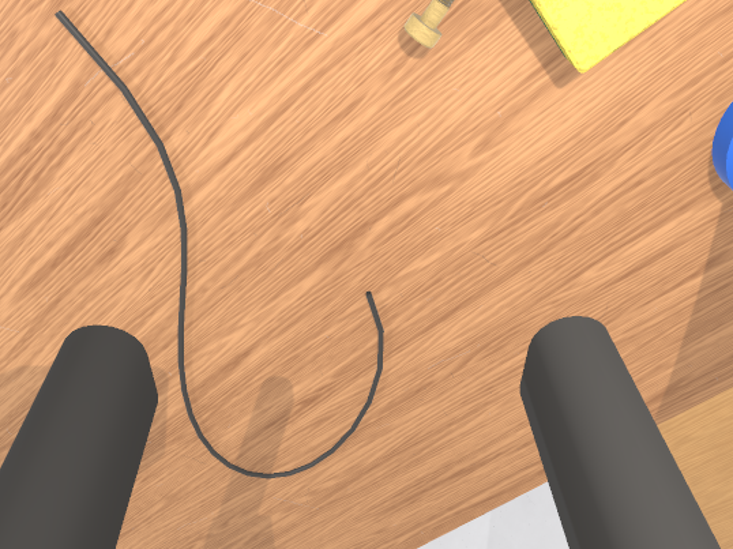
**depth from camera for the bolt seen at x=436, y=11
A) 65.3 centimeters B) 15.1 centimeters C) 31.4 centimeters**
C

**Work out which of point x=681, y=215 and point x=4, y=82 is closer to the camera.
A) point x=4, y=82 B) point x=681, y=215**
A

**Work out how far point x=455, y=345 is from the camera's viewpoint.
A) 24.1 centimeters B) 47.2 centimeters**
B

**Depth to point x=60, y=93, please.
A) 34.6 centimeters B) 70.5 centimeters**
A

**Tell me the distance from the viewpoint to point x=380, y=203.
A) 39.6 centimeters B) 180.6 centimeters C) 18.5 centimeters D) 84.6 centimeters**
A

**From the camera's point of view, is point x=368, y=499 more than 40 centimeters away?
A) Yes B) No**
A

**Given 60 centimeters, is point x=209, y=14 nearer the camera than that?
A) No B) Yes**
B

